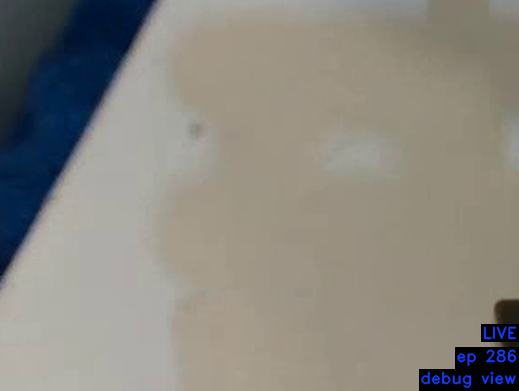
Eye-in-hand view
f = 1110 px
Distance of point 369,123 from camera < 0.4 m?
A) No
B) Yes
B
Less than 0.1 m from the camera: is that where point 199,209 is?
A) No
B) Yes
A
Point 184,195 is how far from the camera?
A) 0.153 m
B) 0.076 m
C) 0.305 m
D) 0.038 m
C
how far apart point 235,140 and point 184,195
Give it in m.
0.021 m.
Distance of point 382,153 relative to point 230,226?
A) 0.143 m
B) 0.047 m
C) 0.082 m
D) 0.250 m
B
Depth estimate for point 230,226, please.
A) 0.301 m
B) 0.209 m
A
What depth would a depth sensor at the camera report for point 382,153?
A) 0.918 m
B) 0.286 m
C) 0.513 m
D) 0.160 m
B
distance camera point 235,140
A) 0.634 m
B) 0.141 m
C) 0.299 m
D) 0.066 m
C
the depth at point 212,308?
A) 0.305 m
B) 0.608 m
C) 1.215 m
A
